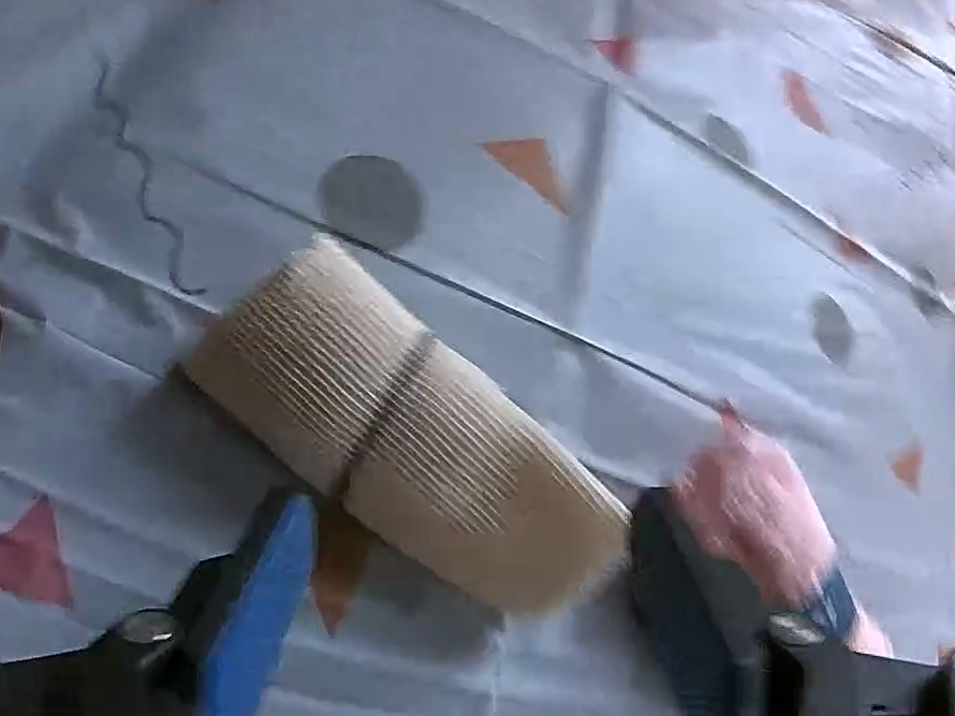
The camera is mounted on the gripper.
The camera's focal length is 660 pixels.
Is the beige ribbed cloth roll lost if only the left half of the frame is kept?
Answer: No
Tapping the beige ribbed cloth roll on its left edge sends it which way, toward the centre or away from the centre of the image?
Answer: Toward the centre
